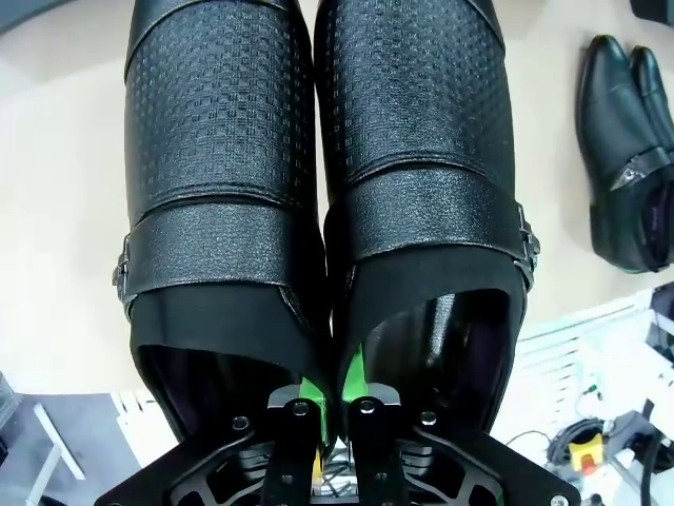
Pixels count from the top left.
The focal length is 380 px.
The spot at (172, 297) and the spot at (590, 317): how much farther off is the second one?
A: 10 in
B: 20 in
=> B
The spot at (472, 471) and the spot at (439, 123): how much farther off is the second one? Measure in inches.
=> 1 in
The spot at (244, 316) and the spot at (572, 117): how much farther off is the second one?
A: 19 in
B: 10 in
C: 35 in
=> B
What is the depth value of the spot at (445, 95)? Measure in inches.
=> 4 in
